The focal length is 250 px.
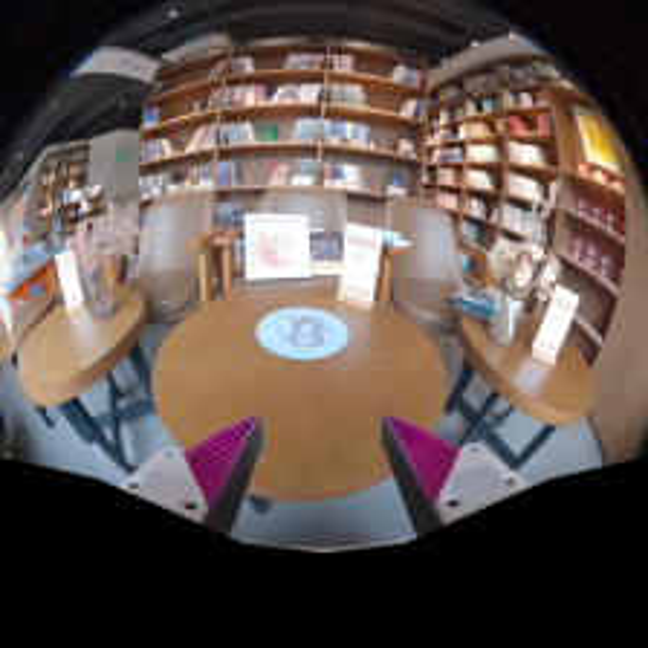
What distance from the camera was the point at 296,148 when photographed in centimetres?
181.4

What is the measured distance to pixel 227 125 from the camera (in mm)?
1469

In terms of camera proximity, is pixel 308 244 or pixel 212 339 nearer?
pixel 212 339

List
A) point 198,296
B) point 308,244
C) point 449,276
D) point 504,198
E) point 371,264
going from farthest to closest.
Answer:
point 504,198 > point 449,276 > point 308,244 > point 198,296 > point 371,264

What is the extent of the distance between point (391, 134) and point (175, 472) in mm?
2600

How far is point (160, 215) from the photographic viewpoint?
1071 millimetres

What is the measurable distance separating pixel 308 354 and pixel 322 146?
6.039 feet

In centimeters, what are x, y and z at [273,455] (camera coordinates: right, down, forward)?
(-6.7, 17.4, 29.6)

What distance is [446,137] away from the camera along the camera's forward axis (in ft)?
8.46

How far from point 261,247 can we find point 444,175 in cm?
333.1

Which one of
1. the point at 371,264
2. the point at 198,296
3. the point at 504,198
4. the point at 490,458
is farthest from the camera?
the point at 504,198

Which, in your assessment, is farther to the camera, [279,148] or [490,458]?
[279,148]

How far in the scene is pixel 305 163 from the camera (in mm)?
1718

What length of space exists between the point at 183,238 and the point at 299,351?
104.7cm

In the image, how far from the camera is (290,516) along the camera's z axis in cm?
59.6

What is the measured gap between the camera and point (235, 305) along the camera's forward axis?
0.64 metres

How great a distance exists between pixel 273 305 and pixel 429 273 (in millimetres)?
956

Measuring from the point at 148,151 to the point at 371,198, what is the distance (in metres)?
2.19

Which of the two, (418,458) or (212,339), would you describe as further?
(212,339)

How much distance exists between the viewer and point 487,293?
0.78 metres

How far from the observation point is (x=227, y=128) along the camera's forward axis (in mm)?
1487

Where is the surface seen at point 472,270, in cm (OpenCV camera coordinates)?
(181.5, -64.1, 266.6)

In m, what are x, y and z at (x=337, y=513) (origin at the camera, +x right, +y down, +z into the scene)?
(0.039, 0.588, 0.615)
